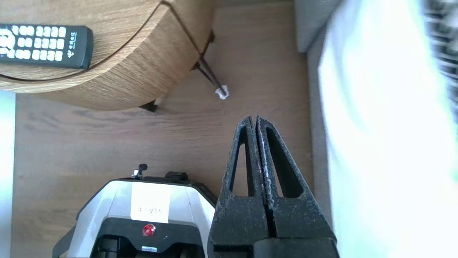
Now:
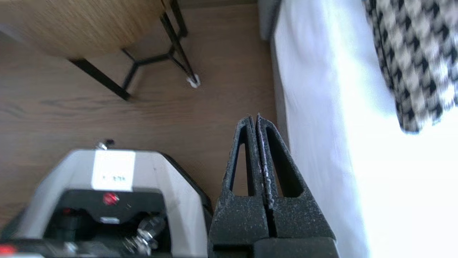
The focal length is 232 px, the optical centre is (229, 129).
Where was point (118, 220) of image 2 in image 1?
[156, 249]
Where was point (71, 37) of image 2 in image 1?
[106, 102]
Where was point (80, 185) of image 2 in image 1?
[119, 215]
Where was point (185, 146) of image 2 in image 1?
[215, 160]
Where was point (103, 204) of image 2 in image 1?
[141, 233]
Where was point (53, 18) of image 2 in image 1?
[89, 94]
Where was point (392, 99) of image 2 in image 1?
out of view
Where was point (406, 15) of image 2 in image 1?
out of view
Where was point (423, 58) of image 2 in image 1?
out of view
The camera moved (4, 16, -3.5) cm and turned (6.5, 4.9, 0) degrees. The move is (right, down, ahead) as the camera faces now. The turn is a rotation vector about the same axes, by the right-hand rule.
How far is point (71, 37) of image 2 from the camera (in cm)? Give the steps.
Same point in image 1: (106, 102)
Lens distortion: small
With the camera's turn undone = (106, 102) rotated by (-6.5, -4.9, 0) degrees = (80, 128)
Disparity in y = 128 - 37 = 91 px
Pixels from centre = 128 - 129 = -1 px
Depth = (focal length * move down - pixels from centre * move ahead) / disparity = (232 * 16 - (-1) * (-3.5)) / 91 = (3712 - 3.5) / 91 = 3708.5 / 91 = 40.8 cm
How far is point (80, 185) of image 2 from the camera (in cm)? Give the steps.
Same point in image 1: (119, 215)
Lens distortion: small
With the camera's turn undone = (119, 215) rotated by (-6.5, -4.9, 0) degrees = (87, 251)
Disparity in y = 251 - 185 = 66 px
Pixels from centre = 251 - 129 = 122 px
Depth = (focal length * move down - pixels from centre * move ahead) / disparity = (232 * 16 - 122 * (-3.5)) / 66 = (3712 - (-427)) / 66 = 4139 / 66 = 62.7 cm
